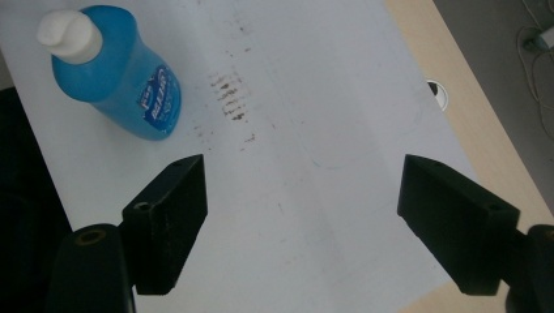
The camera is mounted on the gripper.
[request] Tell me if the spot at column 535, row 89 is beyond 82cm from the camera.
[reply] Yes
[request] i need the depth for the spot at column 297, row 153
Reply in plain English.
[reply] 37.3cm, roughly.
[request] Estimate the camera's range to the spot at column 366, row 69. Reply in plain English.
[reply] That's 39.8cm.
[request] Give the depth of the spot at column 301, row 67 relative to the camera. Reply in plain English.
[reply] The spot at column 301, row 67 sits about 39.0cm away.
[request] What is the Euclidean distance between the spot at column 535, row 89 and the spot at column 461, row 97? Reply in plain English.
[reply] Roughly 113.8cm in a straight line.
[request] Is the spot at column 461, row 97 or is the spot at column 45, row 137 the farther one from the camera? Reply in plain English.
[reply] The spot at column 461, row 97 is the more distant one.
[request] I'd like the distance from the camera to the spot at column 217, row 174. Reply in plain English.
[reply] It's 36.0cm away.
